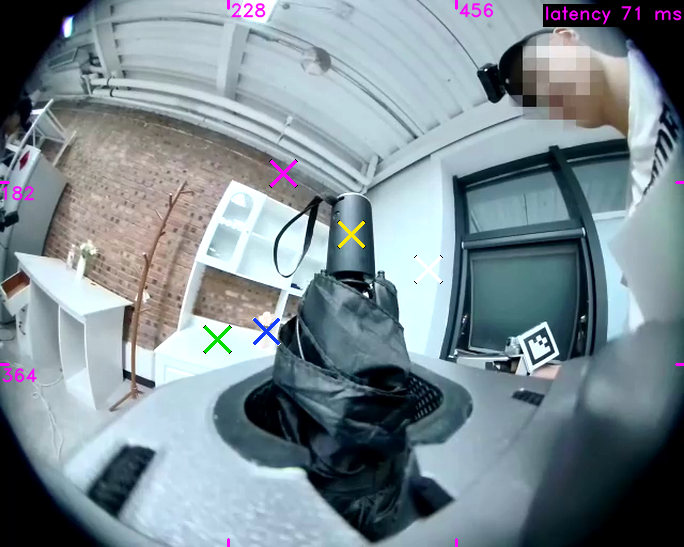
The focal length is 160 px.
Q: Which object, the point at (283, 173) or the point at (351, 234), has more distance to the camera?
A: The point at (283, 173).
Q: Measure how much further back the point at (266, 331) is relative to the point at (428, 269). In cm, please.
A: 19 cm.
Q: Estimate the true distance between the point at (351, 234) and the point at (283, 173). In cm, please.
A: 187 cm.
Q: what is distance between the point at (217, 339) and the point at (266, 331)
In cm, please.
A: 38 cm.
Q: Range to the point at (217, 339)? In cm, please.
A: 96 cm.
